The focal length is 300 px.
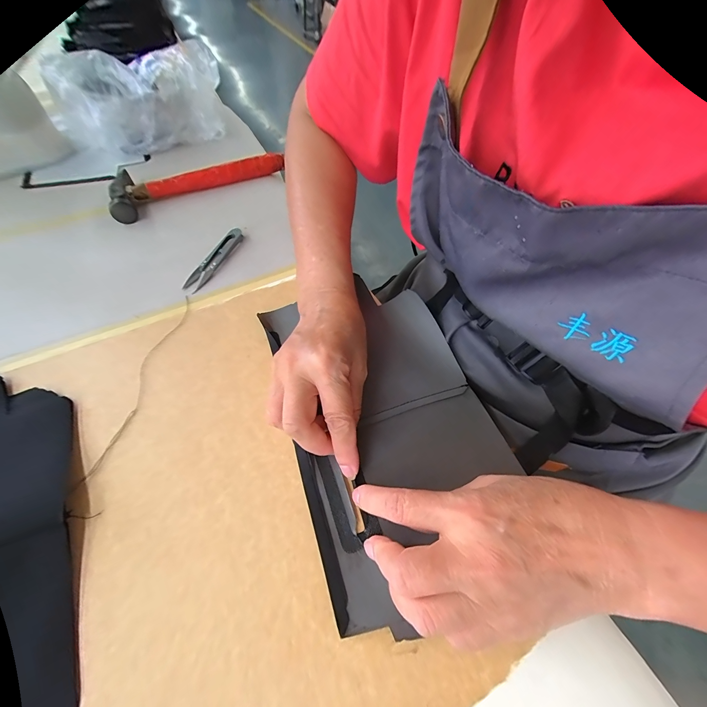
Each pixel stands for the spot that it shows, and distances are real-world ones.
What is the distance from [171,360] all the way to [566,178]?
0.328 metres

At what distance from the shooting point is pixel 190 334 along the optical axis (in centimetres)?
30.4

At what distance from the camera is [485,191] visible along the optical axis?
0.522ft

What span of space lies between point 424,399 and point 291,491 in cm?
13.2

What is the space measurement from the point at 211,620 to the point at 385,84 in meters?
0.396

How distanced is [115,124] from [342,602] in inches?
25.32

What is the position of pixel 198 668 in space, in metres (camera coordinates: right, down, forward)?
(-0.091, 0.185, 0.177)

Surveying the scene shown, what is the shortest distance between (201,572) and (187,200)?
44.6 cm

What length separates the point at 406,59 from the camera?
21.3cm

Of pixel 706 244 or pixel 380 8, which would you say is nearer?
pixel 706 244

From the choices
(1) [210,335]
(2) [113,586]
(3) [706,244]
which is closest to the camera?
(3) [706,244]

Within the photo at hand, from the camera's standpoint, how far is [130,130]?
0.446 metres

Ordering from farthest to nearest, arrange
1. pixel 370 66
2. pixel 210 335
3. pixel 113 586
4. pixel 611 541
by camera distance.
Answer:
1. pixel 210 335
2. pixel 370 66
3. pixel 113 586
4. pixel 611 541

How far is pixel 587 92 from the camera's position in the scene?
5.98 inches

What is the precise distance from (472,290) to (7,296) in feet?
1.558

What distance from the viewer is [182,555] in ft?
0.675

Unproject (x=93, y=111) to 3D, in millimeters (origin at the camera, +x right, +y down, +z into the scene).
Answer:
(-360, -335, 417)

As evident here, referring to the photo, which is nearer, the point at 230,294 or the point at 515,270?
the point at 515,270

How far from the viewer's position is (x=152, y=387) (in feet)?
0.889

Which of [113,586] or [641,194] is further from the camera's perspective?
[113,586]

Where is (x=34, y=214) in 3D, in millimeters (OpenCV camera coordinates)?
(-460, -200, 434)

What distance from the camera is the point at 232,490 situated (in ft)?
0.746

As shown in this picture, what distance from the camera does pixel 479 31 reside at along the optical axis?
164 millimetres
